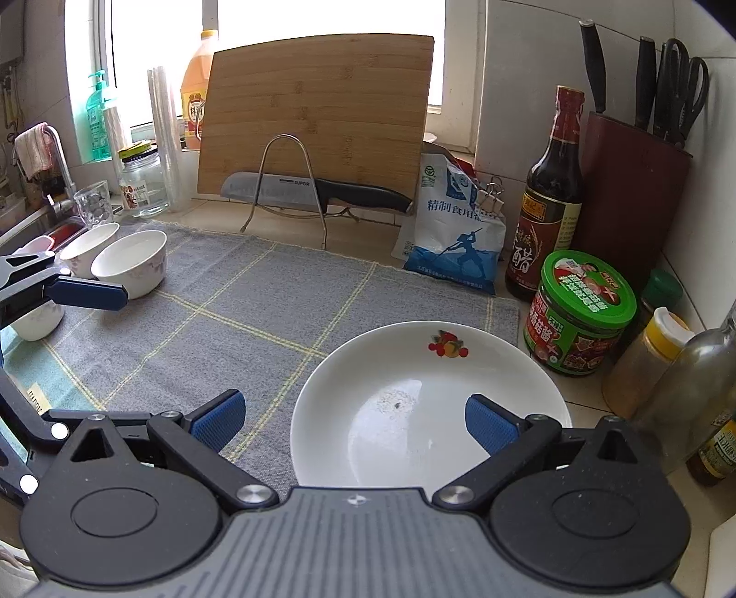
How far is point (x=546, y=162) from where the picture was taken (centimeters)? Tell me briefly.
It's roughly 28.5 cm from the lens.
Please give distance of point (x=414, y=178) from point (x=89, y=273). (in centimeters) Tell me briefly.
Somewhere around 47.9 cm.
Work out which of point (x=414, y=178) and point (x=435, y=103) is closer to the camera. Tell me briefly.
Point (x=414, y=178) is the nearer one.
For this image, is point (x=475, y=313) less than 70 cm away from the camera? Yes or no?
yes
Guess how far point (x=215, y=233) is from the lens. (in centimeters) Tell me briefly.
49.7 cm or so.
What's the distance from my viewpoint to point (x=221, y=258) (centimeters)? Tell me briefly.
43.8 cm, roughly.
